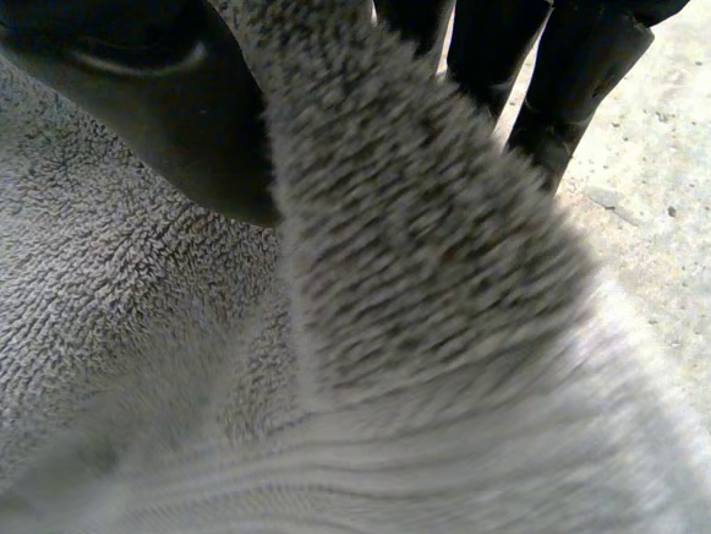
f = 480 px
Seen from the camera, the point at 635,207 lies at a depth of 56.0 cm.
The distance between the lens and the point at 634,98 is 57.4 cm.
The straight-line distance between the point at 624,118 and the point at 710,432 is 36.2 cm.
The depth at the point at 710,432 is 51.2 cm.
